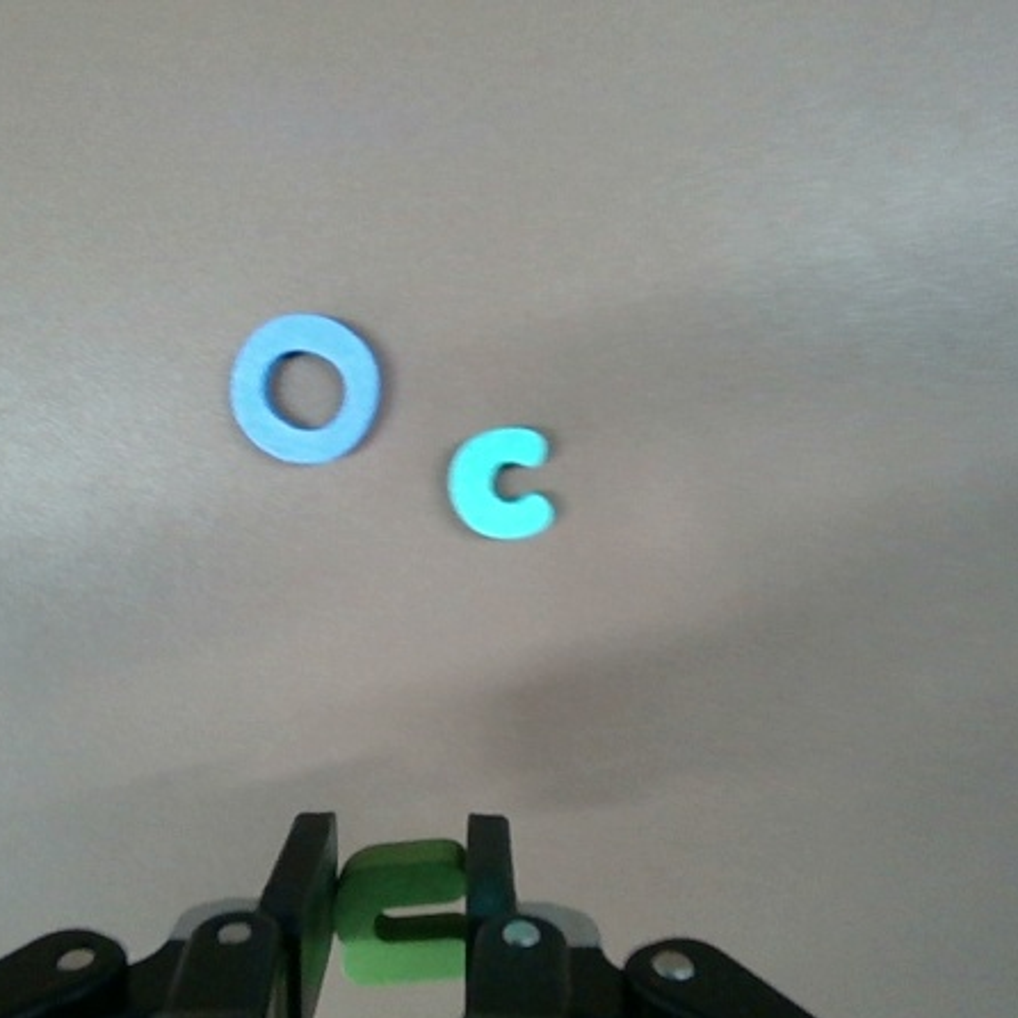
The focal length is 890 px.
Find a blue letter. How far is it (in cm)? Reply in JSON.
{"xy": [288, 336], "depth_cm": 19.4}
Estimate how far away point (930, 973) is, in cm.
22.2
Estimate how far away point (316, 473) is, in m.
0.206
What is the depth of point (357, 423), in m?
0.196
